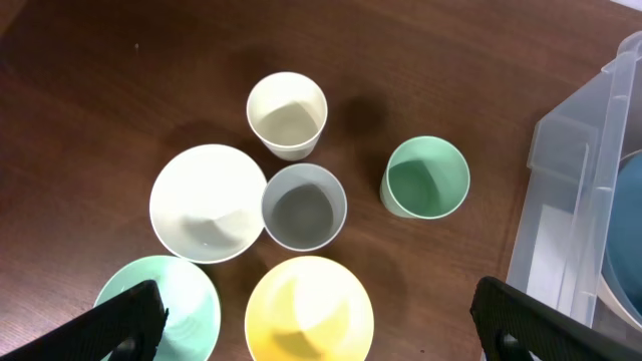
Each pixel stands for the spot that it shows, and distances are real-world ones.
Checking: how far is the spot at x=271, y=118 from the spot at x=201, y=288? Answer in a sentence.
The real-world distance between the spot at x=271, y=118 and the spot at x=201, y=288 is approximately 19.8 centimeters.

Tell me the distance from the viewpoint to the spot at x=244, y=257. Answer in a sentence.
The camera is separated from the spot at x=244, y=257 by 36.2 centimeters.

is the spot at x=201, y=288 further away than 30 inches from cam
No

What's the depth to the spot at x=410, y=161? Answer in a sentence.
The z-distance from the camera to the spot at x=410, y=161 is 36.0 centimeters.

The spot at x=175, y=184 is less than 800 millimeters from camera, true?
Yes

